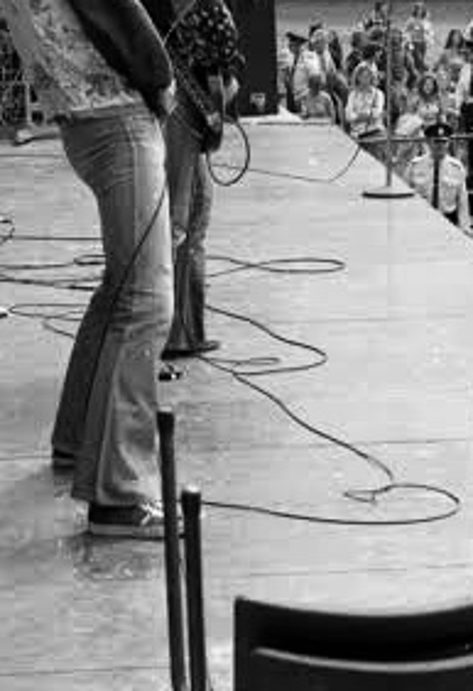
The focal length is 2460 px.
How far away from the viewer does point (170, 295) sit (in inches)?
219

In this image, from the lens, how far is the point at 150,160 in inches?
214

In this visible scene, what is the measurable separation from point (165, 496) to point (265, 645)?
18.6 inches

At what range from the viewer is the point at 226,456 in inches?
248

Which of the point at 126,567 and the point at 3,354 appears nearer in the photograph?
the point at 126,567

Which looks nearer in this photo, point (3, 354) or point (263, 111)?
point (3, 354)

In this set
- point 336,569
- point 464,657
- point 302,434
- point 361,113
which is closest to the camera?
point 464,657

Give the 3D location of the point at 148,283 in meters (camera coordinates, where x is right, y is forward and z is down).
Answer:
(-0.20, 5.46, -0.14)

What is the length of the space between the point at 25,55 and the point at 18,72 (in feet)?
36.3

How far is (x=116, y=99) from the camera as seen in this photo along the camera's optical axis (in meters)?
5.34

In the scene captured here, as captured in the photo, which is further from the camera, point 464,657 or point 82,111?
point 82,111

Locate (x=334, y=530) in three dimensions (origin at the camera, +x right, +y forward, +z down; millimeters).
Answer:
(221, 5592, 417)

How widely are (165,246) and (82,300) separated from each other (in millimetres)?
3216

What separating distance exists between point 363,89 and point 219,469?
13491 millimetres

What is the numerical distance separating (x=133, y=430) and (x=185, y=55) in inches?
65.1

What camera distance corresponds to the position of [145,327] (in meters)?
5.45

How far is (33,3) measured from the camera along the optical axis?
17.5ft

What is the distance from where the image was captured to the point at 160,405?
22.2 feet

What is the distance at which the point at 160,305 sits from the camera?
18.0ft

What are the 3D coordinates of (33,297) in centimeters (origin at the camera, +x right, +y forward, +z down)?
(-72, 874, -17)

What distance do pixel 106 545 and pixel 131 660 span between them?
2.58ft

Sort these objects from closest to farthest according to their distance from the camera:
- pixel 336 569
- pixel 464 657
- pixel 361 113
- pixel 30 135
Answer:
pixel 464 657 < pixel 336 569 < pixel 30 135 < pixel 361 113

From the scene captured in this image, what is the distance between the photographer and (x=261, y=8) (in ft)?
46.8
